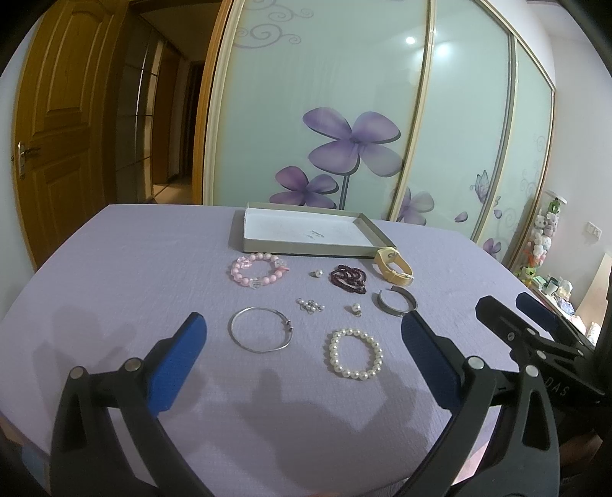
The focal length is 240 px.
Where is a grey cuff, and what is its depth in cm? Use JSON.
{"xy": [396, 302], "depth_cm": 33.8}
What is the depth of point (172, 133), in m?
2.726
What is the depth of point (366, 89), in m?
0.743
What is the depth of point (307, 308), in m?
0.296
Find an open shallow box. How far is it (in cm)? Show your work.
Location: (306, 233)
Opposite edges: (242, 227), (385, 235)
Size in the image = √((385 − 242)² + (235 − 227)²) = 143 px
Actual size ≈ 31.0 cm
Depth = focal length × actual size ÷ size in the image = 240 × 31.0 ÷ 143 = 52.0 cm
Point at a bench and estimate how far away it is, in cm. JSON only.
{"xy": [115, 249], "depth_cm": 31.7}
